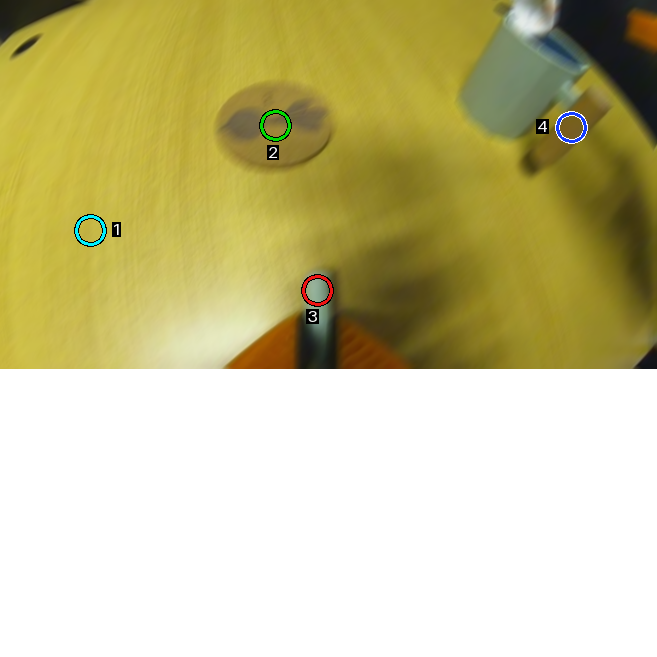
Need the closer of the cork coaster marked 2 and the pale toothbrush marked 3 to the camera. The pale toothbrush
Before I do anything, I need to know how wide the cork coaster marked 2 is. 8.0 centimeters
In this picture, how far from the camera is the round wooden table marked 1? 15.8 centimeters
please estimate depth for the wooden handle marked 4 15.9 centimeters
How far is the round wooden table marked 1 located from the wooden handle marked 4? 32.7 centimeters
